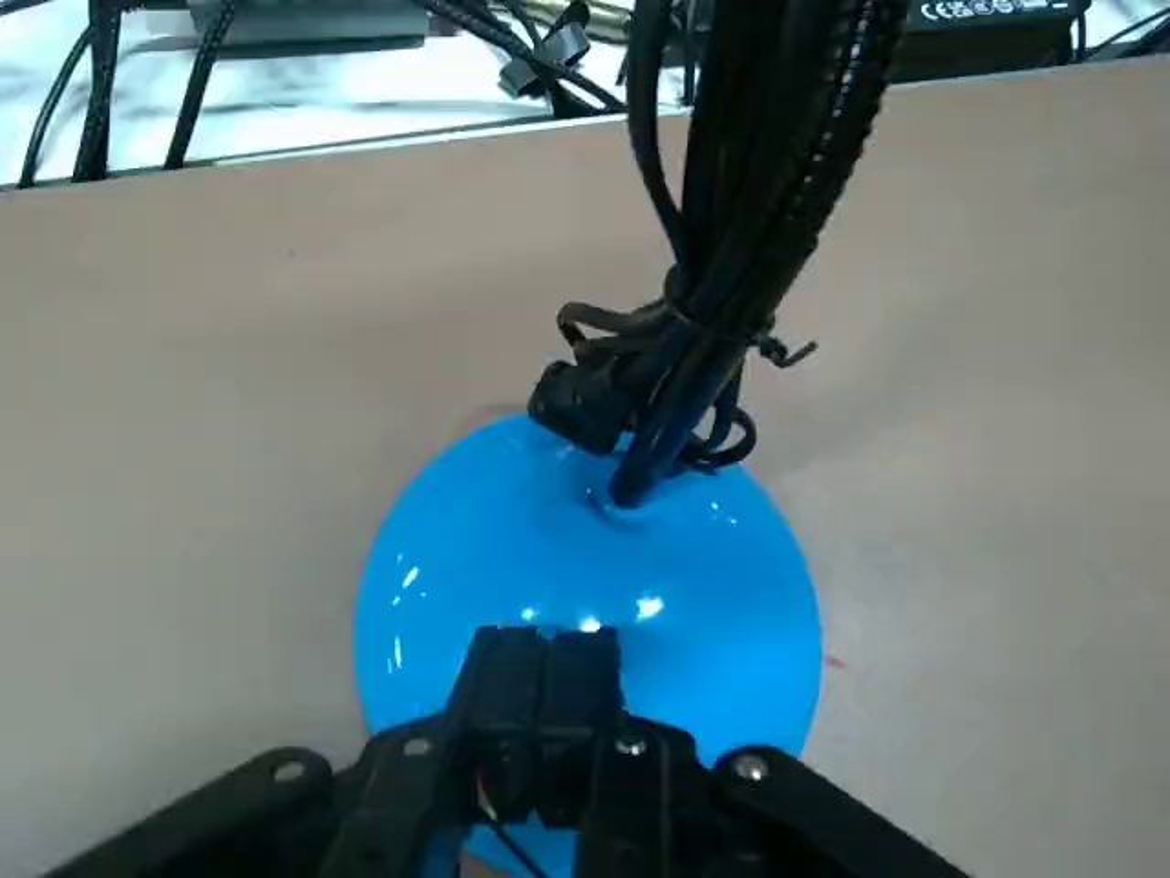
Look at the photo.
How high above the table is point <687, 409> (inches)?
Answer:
About 3.1 inches
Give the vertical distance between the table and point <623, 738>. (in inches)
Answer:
About 4.2 inches
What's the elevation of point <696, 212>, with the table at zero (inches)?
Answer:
About 5.2 inches
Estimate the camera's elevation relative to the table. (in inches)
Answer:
About 8.6 inches
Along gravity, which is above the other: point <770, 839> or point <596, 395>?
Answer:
Point <770, 839>
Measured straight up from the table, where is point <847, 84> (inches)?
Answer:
About 6.1 inches
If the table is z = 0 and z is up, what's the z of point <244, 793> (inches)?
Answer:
About 4.4 inches
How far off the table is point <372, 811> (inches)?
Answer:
About 4.7 inches
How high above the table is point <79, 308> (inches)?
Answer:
About 0.0 inches
